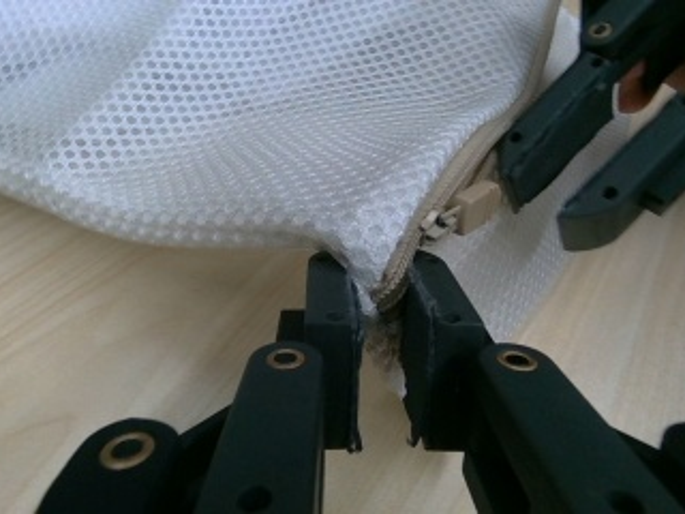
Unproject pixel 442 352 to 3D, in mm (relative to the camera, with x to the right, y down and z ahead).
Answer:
(16, 15, 76)

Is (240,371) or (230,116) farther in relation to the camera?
(230,116)

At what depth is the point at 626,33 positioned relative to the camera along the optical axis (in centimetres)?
14.0

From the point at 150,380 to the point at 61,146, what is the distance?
0.281 feet

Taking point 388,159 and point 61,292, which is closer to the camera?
point 388,159

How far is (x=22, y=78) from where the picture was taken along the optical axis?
174 mm

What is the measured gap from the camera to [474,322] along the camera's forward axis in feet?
0.251

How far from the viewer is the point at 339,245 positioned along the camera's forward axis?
9.3 cm

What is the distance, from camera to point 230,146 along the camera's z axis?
0.160m

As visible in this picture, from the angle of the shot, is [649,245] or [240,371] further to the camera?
[649,245]

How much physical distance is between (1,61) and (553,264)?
227mm

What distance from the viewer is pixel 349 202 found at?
0.096 metres

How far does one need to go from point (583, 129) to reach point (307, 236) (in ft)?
0.332

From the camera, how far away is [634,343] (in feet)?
0.564

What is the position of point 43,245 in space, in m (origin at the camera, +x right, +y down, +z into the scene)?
(-0.107, -0.004, 0.163)

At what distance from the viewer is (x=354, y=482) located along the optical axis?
0.132 metres

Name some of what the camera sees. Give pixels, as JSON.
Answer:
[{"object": "mesh", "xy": [232, 118]}]

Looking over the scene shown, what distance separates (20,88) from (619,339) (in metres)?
0.243
